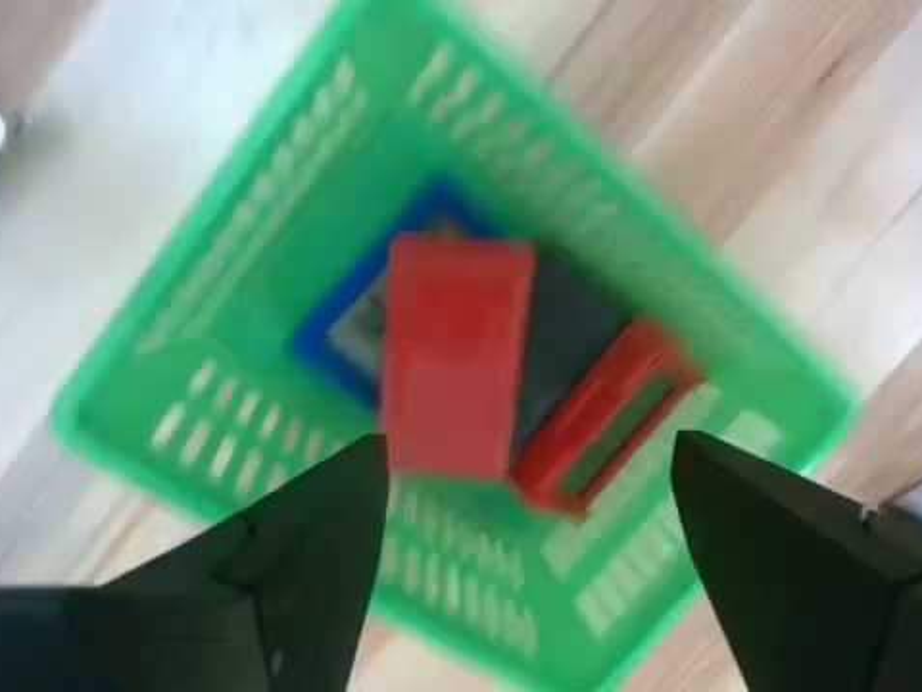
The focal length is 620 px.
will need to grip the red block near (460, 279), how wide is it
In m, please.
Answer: 0.036 m
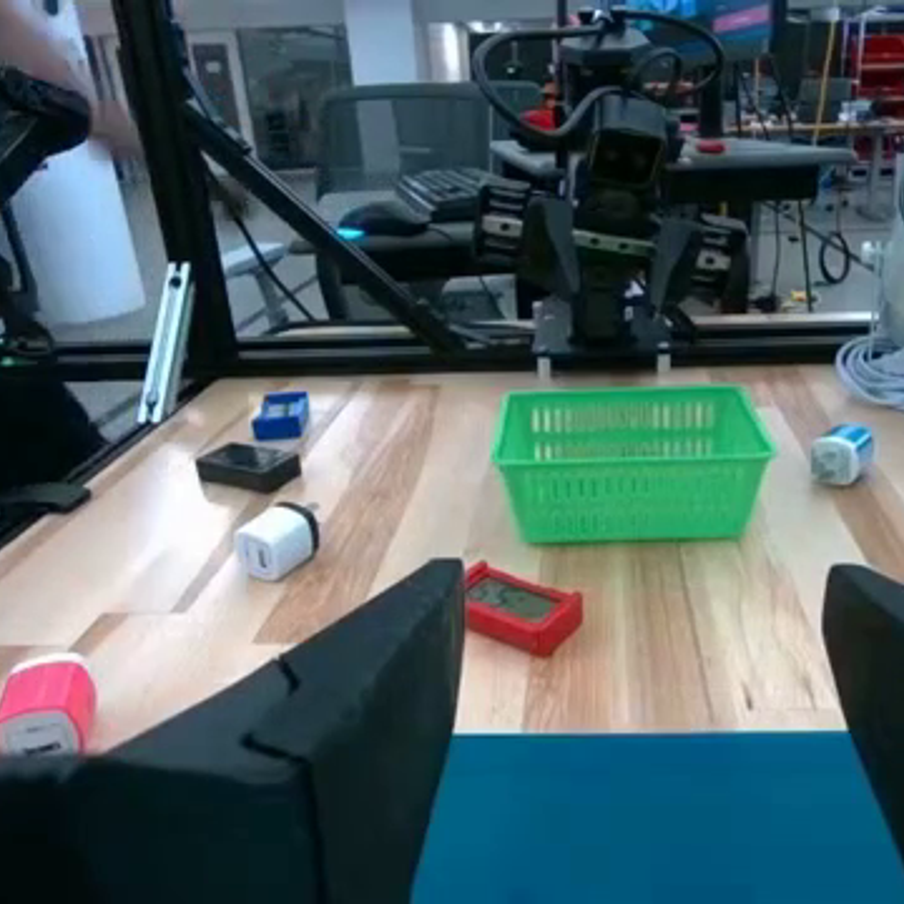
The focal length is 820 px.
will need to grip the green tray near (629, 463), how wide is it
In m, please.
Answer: 0.137 m
